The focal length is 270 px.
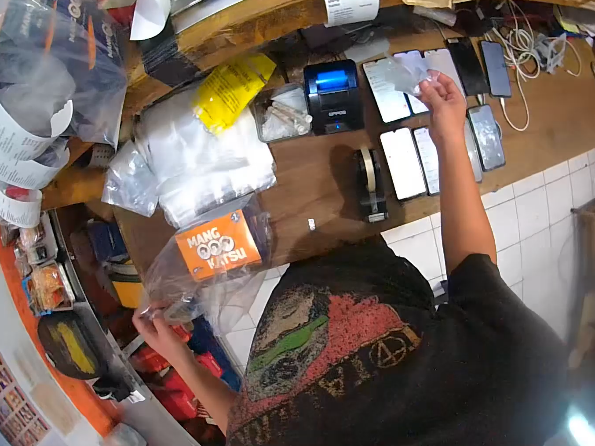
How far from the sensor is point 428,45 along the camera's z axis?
502 mm

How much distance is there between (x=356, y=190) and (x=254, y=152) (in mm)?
256

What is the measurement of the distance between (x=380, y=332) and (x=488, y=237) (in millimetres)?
267

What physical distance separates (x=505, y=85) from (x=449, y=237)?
49.3cm

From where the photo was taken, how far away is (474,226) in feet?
1.18

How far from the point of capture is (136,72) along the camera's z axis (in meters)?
0.23

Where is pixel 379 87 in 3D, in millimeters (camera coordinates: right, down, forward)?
(183, -314, 547)

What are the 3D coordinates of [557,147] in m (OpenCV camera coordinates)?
(0.725, -0.207, 0.474)

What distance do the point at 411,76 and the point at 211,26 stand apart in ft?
1.11

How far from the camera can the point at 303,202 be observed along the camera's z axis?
0.65 meters

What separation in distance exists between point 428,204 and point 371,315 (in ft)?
1.42

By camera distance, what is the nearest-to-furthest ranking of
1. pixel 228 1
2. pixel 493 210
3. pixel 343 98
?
pixel 228 1 → pixel 343 98 → pixel 493 210

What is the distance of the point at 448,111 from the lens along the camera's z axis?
1.236 feet

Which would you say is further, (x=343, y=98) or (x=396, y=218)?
(x=396, y=218)

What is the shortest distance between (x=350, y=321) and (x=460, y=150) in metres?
0.33

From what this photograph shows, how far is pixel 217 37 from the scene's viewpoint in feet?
0.73

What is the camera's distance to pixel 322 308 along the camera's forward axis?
33.1 centimetres

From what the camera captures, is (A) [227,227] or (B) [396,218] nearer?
(A) [227,227]

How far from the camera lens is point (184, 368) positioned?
1.304 feet

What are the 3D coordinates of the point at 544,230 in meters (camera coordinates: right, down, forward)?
(1.669, 0.080, 1.276)

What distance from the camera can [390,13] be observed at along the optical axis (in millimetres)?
495

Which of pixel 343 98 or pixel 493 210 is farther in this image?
pixel 493 210

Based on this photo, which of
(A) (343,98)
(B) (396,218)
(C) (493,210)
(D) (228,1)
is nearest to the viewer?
(D) (228,1)
